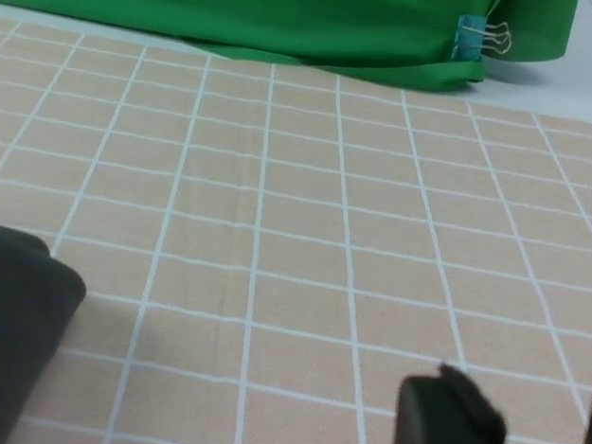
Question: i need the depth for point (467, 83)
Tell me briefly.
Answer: From the viewpoint of this photo, point (467, 83) is 62.8 centimeters away.

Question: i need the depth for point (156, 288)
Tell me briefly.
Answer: From the viewpoint of this photo, point (156, 288) is 38.6 centimeters away.

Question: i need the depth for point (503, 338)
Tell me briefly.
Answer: From the viewpoint of this photo, point (503, 338) is 40.2 centimeters away.

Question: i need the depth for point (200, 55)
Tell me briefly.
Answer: From the viewpoint of this photo, point (200, 55) is 59.1 centimeters away.

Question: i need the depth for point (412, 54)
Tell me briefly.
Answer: From the viewpoint of this photo, point (412, 54) is 60.0 centimeters away.

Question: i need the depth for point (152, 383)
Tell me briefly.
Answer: From the viewpoint of this photo, point (152, 383) is 33.9 centimeters away.

